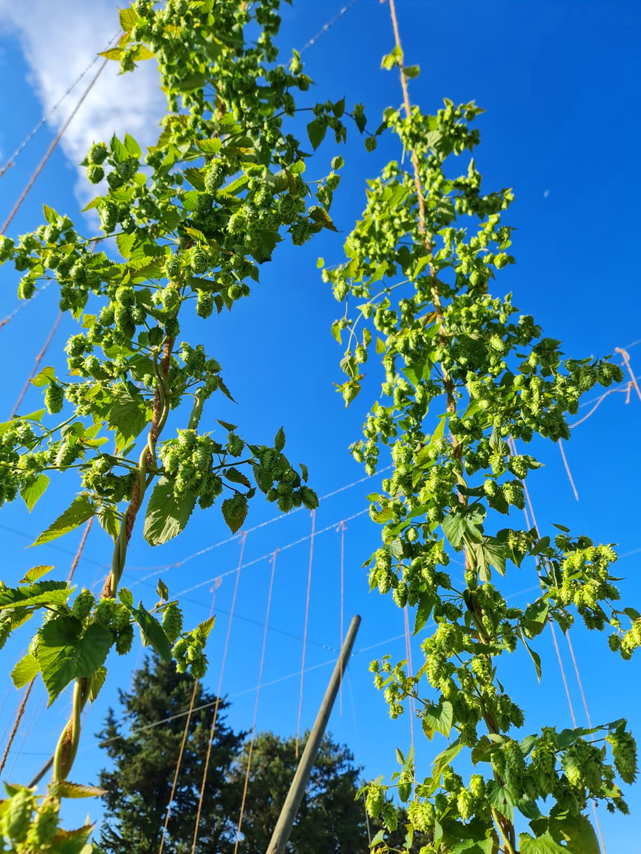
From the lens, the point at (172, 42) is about 156.0 cm away.
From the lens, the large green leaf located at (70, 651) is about 95.9 cm away.
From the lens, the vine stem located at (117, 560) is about 110.0 cm away.
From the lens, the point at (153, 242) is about 142.2 cm away.
